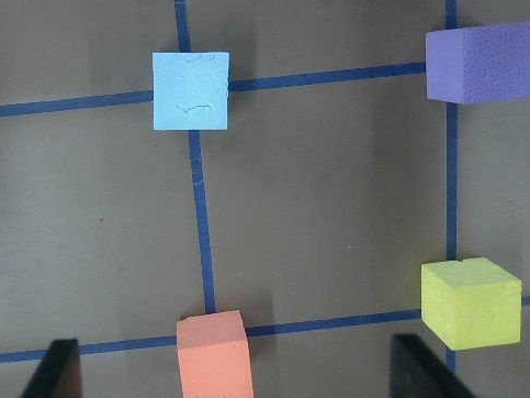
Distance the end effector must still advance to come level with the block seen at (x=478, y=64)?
9.5 inches
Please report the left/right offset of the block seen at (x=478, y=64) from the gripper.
right: 8.0 inches
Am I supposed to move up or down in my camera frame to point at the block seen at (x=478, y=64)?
up
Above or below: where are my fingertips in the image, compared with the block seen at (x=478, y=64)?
below
